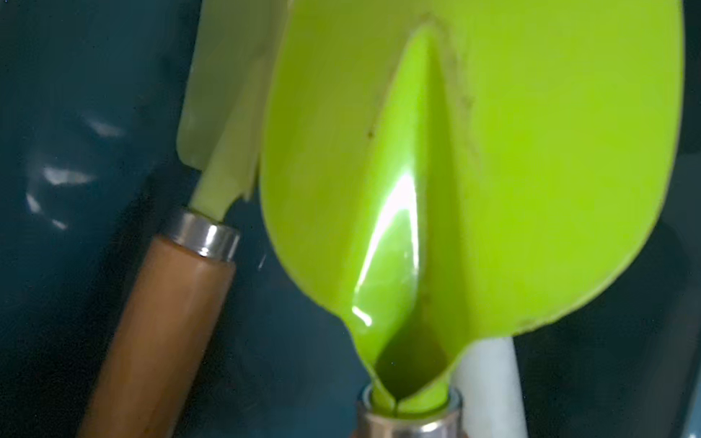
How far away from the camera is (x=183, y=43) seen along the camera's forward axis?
0.523 feet

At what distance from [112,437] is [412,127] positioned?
0.379 ft

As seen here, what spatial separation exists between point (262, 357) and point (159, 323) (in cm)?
3.6

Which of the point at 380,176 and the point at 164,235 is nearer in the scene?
the point at 380,176

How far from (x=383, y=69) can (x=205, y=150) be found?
2.94 inches

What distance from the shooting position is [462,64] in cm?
7.5

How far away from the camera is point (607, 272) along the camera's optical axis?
0.07 meters

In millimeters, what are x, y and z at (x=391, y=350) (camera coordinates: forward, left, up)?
(76, -7, -20)

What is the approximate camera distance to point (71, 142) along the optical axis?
0.13m

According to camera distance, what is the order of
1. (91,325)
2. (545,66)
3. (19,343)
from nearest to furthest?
(545,66)
(19,343)
(91,325)

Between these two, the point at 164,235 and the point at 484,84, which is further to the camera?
the point at 164,235

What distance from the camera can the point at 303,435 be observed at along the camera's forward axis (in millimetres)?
153

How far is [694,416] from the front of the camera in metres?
0.09

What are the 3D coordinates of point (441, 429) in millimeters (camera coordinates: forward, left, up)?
(70, -14, -31)

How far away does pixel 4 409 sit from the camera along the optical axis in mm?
128

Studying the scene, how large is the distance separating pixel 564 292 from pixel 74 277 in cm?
13.1

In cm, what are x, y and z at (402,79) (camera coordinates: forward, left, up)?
(7.7, -0.9, 2.0)

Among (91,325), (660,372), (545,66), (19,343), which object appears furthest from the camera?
(91,325)

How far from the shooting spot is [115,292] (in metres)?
0.16

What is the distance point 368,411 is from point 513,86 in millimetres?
52

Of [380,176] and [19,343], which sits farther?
[19,343]

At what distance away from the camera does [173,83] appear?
15.9 centimetres

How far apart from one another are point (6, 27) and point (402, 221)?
0.09m
